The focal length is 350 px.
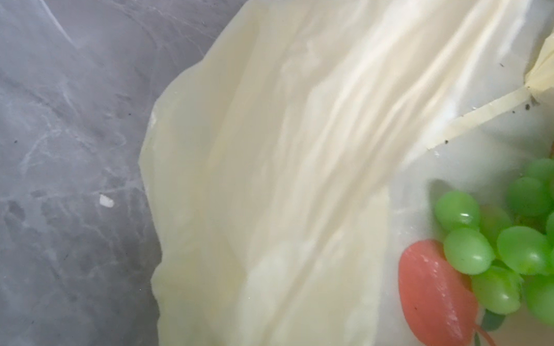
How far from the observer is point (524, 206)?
0.19 metres

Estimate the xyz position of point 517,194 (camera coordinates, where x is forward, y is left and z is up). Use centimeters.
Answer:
(19.2, -12.6, -0.9)

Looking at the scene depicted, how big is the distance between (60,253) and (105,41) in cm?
8.6

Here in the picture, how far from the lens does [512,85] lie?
221mm

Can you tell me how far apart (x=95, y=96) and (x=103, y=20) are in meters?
0.04

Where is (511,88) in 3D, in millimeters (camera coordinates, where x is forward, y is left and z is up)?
(219, -146, 50)

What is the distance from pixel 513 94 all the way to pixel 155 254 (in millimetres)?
224

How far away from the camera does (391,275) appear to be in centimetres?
16.6

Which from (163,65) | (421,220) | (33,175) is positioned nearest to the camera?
(33,175)

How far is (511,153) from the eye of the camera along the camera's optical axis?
0.679ft

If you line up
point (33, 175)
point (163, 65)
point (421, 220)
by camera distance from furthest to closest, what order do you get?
1. point (421, 220)
2. point (163, 65)
3. point (33, 175)

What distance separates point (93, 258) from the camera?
0.431 ft

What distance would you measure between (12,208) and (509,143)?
0.25 metres

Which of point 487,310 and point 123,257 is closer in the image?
point 123,257

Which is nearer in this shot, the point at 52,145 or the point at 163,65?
the point at 52,145

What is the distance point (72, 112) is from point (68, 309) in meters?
0.07

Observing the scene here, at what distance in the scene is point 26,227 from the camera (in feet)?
0.41

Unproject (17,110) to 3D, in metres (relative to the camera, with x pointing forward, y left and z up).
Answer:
(0.133, 0.104, 0.024)

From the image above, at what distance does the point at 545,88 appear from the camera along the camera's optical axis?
22.2 cm

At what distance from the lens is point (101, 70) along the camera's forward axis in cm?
14.7

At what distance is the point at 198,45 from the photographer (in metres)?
0.16

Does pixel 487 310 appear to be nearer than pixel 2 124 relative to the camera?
No
